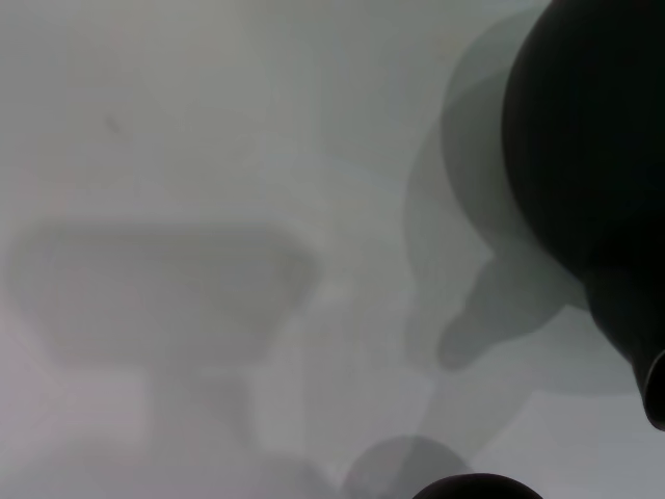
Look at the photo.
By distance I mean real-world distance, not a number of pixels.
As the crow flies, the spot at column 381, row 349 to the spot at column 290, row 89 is 10.5 centimeters.
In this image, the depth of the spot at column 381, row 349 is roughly 22.0 centimeters.
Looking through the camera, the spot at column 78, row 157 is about 23.2 centimeters away.
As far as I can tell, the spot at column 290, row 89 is 24.5 centimeters from the camera.
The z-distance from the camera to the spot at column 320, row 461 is 20.9 centimeters.
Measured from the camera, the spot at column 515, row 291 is 23.0 centimeters away.
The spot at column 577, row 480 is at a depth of 21.3 centimeters.
